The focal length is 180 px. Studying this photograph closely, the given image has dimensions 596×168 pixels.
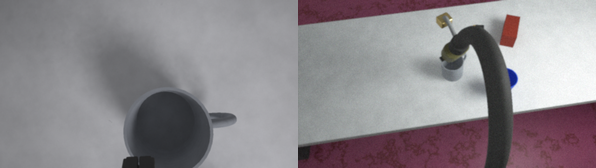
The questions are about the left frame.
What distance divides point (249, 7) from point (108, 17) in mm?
214

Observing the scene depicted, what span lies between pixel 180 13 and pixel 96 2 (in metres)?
0.132

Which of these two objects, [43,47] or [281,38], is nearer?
[281,38]

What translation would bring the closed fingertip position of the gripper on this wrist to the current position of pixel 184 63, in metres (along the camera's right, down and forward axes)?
(0.061, -0.086, 0.146)

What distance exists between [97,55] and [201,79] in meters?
0.164

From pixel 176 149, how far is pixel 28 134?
227 millimetres

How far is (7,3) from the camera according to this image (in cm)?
28.9

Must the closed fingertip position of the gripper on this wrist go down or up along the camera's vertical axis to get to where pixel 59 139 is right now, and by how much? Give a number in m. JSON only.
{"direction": "down", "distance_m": 0.030}

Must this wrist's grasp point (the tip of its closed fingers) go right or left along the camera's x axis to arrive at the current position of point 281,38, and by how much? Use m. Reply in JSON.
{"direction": "right", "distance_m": 0.201}

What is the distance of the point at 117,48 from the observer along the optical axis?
273 mm

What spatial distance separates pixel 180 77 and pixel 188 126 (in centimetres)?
7.2

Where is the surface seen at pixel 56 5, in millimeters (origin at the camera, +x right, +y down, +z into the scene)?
(-149, -126, 283)

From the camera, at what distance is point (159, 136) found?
0.257m

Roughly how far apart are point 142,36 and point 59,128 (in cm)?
18.9

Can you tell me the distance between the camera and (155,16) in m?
0.272

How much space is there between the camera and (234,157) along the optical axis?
252mm

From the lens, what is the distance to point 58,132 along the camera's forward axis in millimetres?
271

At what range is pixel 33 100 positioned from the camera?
0.906 ft

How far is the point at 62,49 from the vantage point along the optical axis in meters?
0.278

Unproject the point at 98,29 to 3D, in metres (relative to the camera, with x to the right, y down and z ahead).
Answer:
(-0.079, -0.085, 0.276)

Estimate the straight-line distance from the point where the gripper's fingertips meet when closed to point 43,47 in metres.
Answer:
0.255

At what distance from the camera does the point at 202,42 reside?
0.265 meters

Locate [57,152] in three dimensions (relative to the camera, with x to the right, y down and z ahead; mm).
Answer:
(-139, 105, 269)
